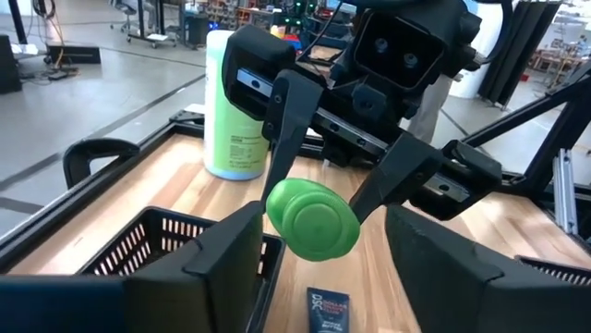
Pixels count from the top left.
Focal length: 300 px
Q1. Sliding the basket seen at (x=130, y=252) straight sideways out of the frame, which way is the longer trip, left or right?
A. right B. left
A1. A

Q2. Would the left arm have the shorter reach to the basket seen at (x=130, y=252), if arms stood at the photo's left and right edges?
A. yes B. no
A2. A

